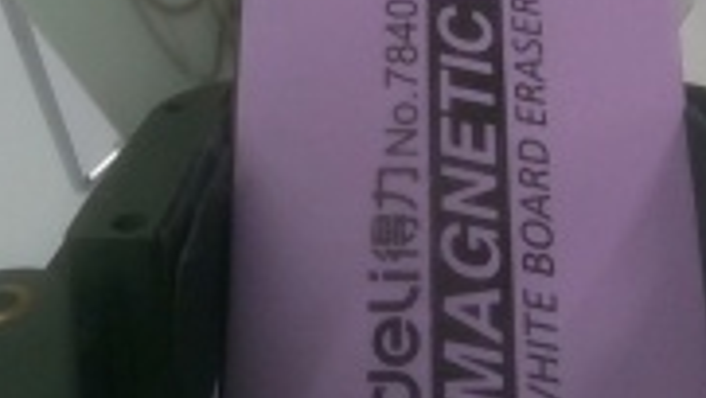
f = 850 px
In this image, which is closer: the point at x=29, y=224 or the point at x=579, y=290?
the point at x=579, y=290
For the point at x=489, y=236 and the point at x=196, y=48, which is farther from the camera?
the point at x=196, y=48
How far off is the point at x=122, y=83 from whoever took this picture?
around 6.4 inches
